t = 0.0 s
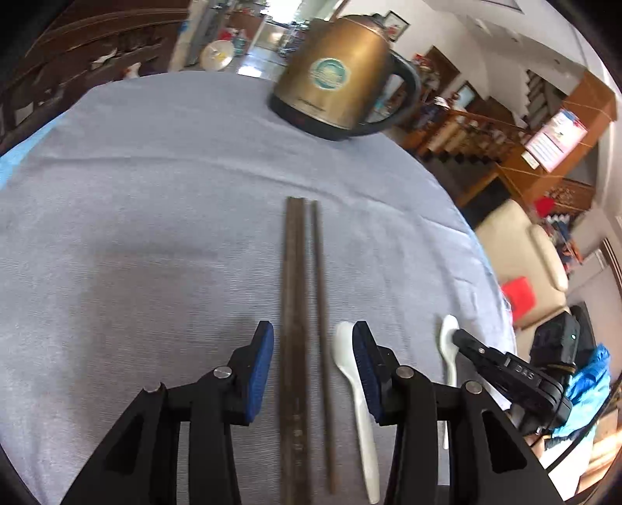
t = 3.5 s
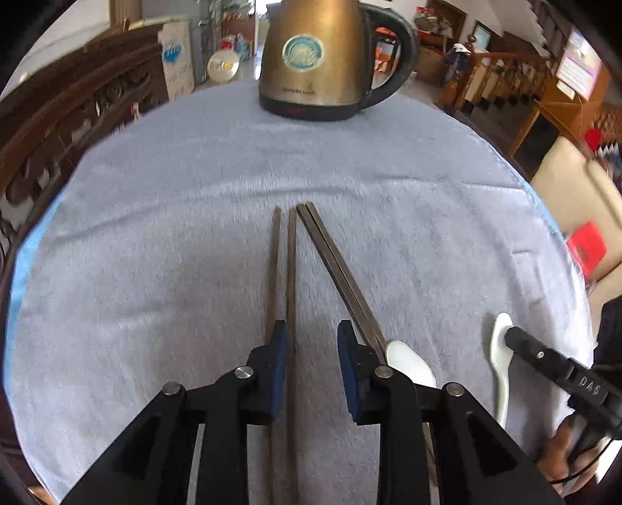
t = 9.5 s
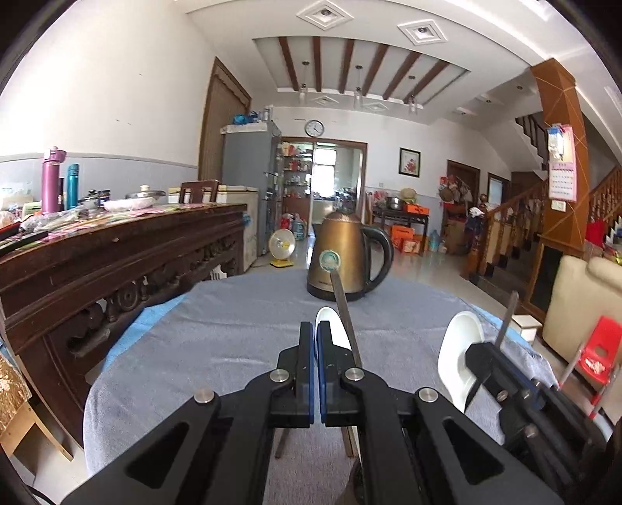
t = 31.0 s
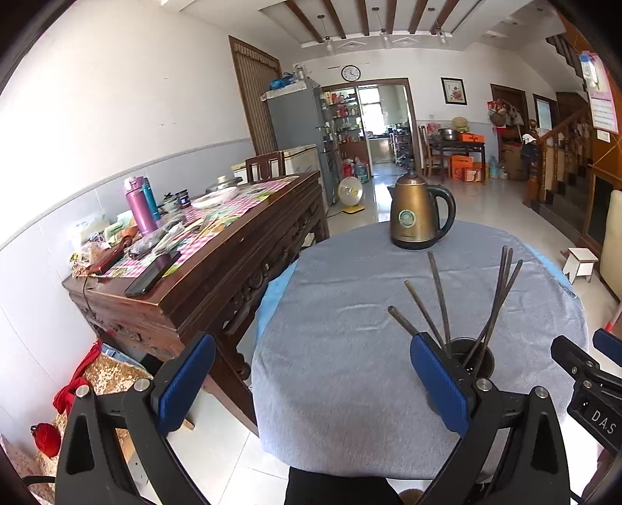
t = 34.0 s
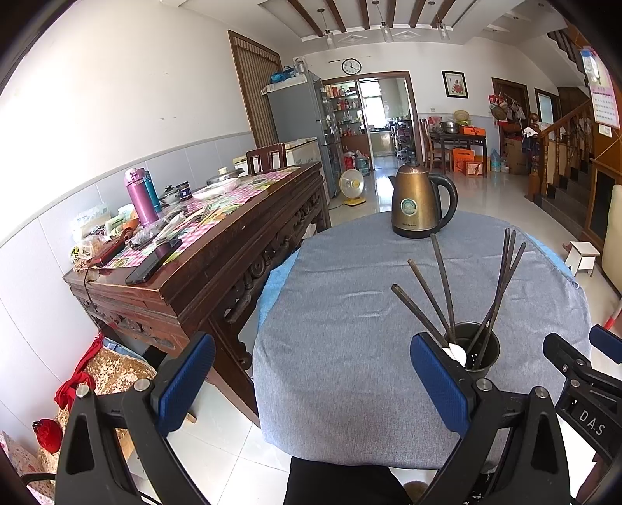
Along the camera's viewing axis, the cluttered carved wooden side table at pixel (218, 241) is 441 millimetres out.
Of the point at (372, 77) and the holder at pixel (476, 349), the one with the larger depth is the point at (372, 77).
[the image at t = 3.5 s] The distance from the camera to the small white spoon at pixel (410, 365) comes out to 134 millimetres.
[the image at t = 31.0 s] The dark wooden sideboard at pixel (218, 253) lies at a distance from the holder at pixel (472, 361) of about 472 millimetres.
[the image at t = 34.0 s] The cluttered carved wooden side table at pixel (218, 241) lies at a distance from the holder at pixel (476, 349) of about 473 millimetres.
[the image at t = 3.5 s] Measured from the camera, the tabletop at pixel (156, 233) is 168 millimetres away.
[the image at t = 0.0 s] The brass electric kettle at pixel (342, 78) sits 261 millimetres from the camera.
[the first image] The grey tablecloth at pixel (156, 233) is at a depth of 133 millimetres.
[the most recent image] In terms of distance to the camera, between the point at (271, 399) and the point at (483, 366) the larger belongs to the point at (271, 399).
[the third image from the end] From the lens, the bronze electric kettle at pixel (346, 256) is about 557 millimetres away.
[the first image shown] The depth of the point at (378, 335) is 181 millimetres.
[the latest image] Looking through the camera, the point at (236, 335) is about 499 millimetres away.
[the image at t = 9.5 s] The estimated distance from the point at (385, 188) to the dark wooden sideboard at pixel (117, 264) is 4716 millimetres.
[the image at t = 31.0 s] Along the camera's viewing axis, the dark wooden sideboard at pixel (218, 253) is 446 millimetres out.
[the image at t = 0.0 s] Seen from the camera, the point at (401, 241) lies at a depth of 273 millimetres.
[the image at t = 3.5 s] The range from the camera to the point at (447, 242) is 199 millimetres.
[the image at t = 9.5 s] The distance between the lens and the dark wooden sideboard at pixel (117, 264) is 322 millimetres.
